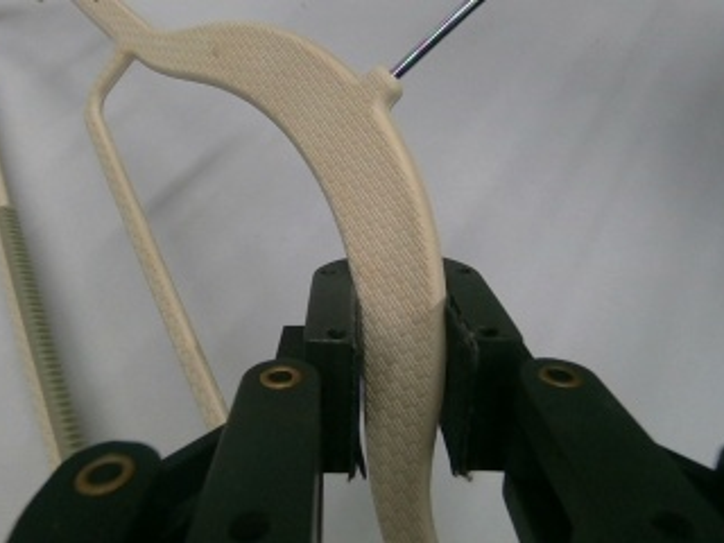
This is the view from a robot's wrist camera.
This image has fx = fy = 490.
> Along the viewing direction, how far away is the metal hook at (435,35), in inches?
Close to 9.8 inches.
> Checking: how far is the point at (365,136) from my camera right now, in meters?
The camera is 0.083 meters from the point at (365,136).
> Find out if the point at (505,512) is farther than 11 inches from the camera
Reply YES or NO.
NO
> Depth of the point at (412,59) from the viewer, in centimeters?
The depth is 23.8 centimeters.
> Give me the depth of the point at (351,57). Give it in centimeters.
That's 23.4 centimeters.
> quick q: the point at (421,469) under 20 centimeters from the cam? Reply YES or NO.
YES
